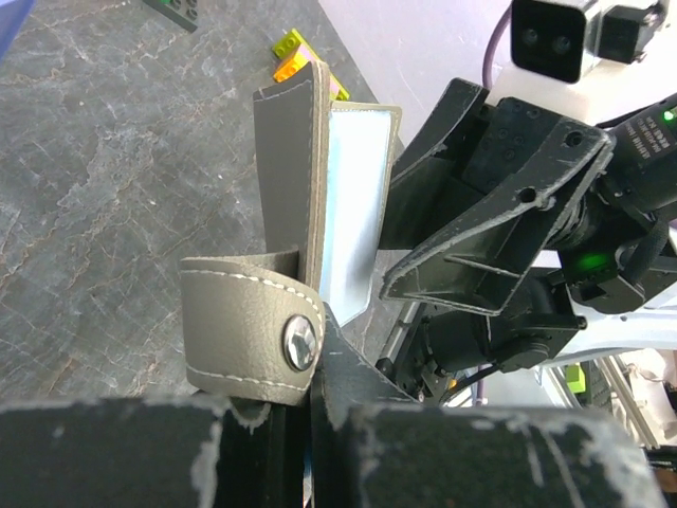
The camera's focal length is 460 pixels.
Give me the depth of the spot at pixel (613, 163). Give it in cm. Leave out the unit. Answer: 27.7
Give me the depth of the spot at pixel (287, 165). Give it in cm. Leave out the unit. Answer: 10.7
Give me the depth of the spot at pixel (277, 347). Give it in cm. Leave out the unit. Answer: 7.7
Give me the depth of the spot at pixel (499, 116). Give it in cm. Leave out the unit. Answer: 24.5
Give me the depth of the spot at pixel (652, 402). Give it in cm. Leave out the unit. Answer: 125.8
Give me the depth of the spot at pixel (103, 168). Give it in cm. Leave out the unit. Answer: 27.4
How far is the spot at pixel (386, 304) from where the picture was taken (cm)? Leave out the unit. Answer: 48.3
Distance from the spot at pixel (386, 304) to the spot at pixel (613, 163) (cm)? Leave out the unit. Answer: 25.7
